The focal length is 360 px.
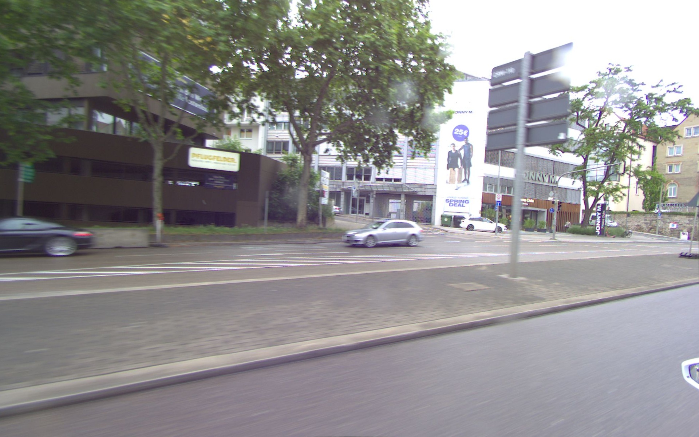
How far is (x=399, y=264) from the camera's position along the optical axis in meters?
10.5

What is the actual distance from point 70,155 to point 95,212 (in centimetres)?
758

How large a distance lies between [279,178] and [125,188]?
1089 cm

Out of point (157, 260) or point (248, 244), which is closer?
point (157, 260)

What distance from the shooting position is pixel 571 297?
6.74 meters

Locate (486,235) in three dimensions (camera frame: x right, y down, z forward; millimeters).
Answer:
(10913, 1148, 29067)

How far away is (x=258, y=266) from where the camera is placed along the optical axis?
9.70 m

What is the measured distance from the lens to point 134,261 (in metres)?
10.6

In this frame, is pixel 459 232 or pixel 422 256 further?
pixel 459 232

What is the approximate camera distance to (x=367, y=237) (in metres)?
19.0

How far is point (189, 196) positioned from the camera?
2409cm

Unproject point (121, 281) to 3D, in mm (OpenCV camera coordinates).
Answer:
(-4665, 1168, 7246)

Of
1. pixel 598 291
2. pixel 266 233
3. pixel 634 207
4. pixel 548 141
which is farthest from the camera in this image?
pixel 634 207

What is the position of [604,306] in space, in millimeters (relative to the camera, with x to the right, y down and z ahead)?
(4655, 1504, 6611)

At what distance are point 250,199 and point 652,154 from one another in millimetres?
73258

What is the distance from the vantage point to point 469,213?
37482 millimetres

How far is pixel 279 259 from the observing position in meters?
11.6

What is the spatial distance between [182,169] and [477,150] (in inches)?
1259

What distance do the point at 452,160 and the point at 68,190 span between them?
3671 cm

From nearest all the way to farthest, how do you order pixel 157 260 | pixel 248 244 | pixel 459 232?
1. pixel 157 260
2. pixel 248 244
3. pixel 459 232

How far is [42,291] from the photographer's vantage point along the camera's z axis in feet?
19.4

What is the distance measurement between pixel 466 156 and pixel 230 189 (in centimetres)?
2877

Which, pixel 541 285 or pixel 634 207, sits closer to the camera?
pixel 541 285
